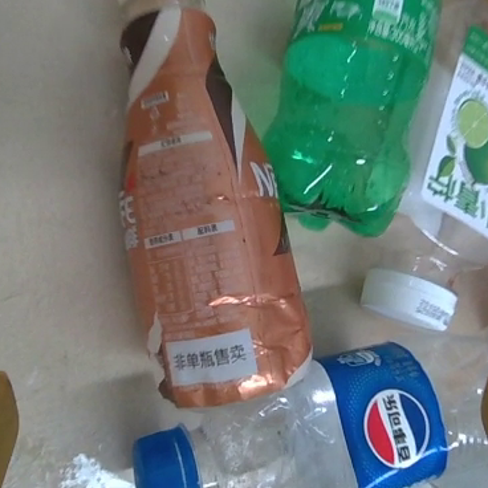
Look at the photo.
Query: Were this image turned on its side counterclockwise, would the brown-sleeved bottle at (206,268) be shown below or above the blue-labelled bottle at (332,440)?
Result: below
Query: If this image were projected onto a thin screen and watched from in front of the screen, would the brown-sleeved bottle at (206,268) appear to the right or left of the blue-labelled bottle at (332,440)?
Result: left
